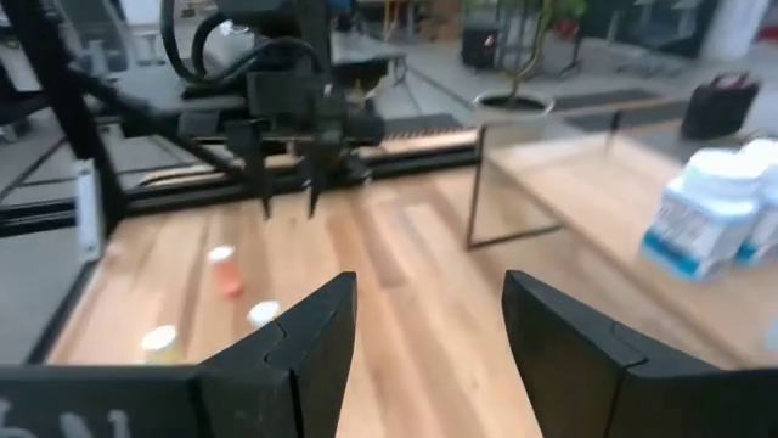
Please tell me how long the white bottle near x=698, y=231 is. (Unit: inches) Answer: 3.5 inches, roughly.
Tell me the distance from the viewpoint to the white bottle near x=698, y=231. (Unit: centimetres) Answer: Estimated at 26.2 centimetres.
